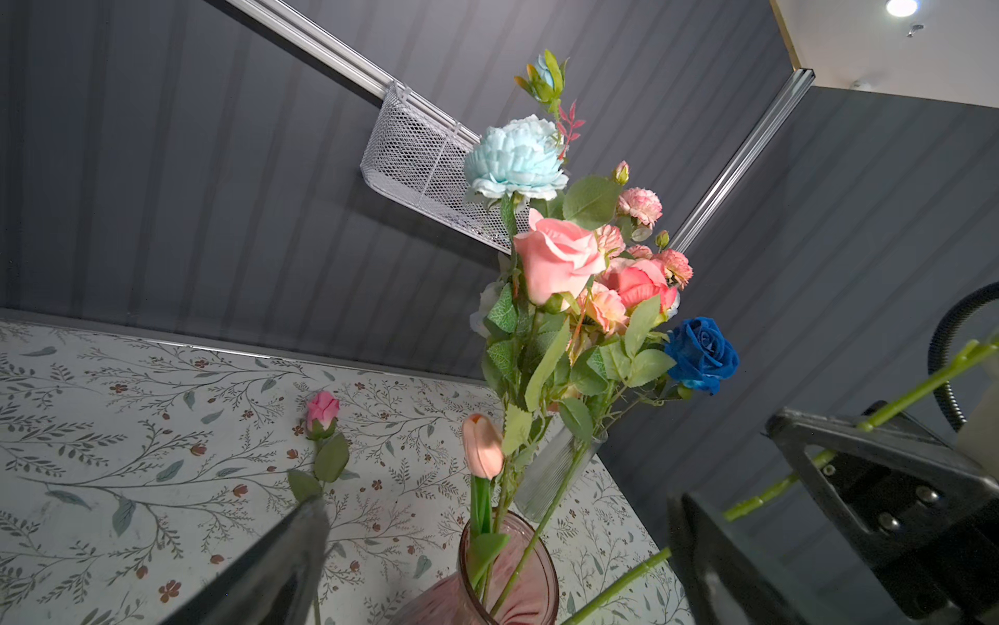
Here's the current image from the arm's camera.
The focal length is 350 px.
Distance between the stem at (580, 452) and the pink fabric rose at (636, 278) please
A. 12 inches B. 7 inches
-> B
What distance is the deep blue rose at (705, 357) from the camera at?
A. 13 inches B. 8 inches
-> A
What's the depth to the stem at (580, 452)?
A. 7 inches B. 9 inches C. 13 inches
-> C
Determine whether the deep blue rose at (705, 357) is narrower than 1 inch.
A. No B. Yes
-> A
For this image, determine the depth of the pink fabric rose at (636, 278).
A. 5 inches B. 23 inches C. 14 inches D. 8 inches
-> C
